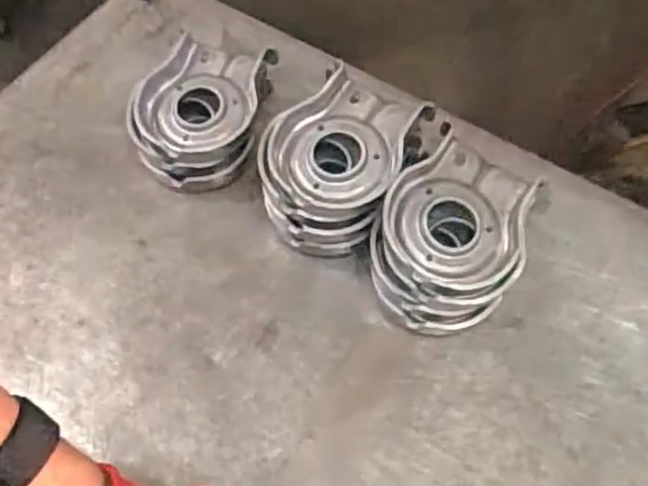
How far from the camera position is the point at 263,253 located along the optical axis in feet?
1.972

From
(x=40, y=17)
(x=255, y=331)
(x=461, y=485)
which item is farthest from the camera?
(x=40, y=17)

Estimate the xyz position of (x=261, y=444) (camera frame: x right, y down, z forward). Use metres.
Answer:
(-0.045, 0.146, 0.523)

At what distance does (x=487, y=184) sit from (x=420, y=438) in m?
0.200

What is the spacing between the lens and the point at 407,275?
0.527 metres

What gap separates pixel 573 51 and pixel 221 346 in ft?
4.616

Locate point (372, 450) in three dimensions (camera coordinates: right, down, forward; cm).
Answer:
(3.5, 14.9, 52.1)

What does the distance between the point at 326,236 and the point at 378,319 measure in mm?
78

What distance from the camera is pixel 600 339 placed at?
1.863 feet

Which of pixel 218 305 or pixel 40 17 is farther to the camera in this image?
pixel 40 17

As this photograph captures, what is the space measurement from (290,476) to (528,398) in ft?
0.608

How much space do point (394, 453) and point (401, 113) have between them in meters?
0.272

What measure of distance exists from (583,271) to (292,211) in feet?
0.803

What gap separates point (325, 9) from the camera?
2019 millimetres

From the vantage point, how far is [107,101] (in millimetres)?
686

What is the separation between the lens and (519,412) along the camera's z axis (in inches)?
21.19

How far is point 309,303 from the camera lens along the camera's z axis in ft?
1.898

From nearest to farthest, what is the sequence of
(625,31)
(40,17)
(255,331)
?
1. (255,331)
2. (625,31)
3. (40,17)

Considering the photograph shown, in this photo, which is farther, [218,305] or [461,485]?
[218,305]

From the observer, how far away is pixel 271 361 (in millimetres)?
555

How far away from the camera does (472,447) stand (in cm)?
52.3

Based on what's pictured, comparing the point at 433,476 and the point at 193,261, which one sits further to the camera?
the point at 193,261

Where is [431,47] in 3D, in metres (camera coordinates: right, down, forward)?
(0.285, -0.520, 1.915)
